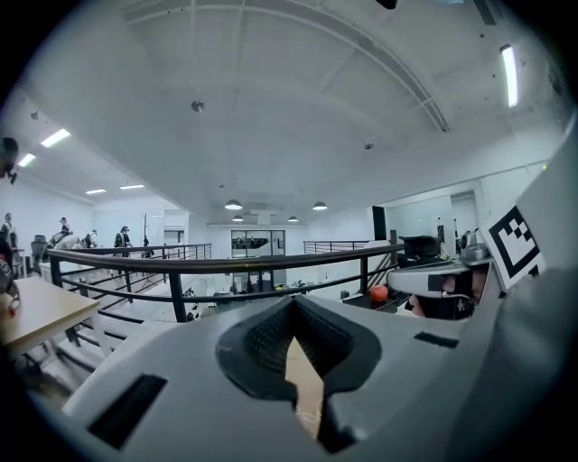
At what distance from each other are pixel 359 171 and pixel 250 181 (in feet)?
11.976

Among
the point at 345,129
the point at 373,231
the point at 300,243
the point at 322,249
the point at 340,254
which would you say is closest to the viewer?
the point at 340,254

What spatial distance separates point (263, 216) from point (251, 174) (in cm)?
265.5

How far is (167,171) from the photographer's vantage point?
2.155 metres

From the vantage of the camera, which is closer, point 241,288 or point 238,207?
point 238,207

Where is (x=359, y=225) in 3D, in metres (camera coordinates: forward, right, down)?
(4.801, 2.605, -0.140)

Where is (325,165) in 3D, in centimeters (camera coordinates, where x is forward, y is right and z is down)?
(389.8, 107.6, -194.5)

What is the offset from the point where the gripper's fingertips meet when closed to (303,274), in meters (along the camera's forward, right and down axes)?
(6.876, 0.704, 2.382)

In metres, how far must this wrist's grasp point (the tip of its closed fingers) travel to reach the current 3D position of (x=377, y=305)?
0.606

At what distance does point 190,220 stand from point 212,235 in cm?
185.9

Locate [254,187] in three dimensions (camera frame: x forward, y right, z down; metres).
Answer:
(4.785, -1.322, -1.527)

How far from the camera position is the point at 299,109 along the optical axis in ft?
6.984

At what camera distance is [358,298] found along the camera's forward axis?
587 mm

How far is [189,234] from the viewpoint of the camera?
4.247m

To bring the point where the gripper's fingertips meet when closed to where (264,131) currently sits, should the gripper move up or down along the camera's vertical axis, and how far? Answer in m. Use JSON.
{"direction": "up", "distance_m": 2.172}

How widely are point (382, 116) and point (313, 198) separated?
4.242 meters

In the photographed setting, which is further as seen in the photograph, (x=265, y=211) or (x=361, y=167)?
(x=265, y=211)

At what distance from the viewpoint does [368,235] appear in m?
4.453

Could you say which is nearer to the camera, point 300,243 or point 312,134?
point 312,134

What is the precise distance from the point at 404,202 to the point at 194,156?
6.788 meters

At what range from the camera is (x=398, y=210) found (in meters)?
4.506

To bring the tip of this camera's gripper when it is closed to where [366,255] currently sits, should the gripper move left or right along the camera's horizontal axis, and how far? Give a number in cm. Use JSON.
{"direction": "right", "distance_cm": 64.7}

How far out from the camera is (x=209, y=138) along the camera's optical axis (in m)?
2.372

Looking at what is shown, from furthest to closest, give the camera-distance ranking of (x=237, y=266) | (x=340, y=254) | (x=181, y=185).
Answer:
(x=181, y=185), (x=340, y=254), (x=237, y=266)

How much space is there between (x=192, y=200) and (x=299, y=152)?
142.34 inches

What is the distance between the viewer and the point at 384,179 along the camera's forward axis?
3.436 meters

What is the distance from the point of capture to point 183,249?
362.1 cm
